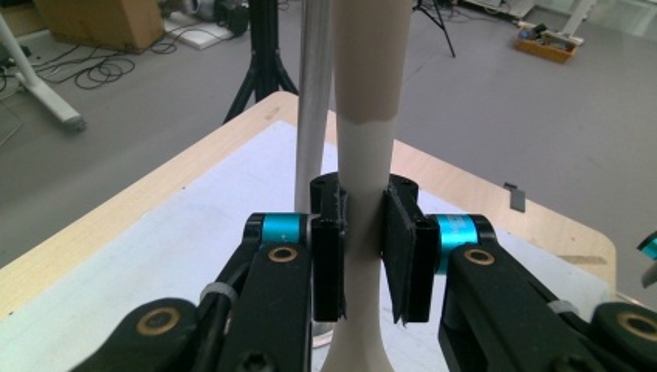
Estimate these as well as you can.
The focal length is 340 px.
### What distance separates the point at (366, 51) from the camera?
0.078 meters.

### What distance separates the beige handle near (366, 192) from the camera?
0.095 meters.

### What distance separates the point at (120, 81) from the camera?
1.691 meters.

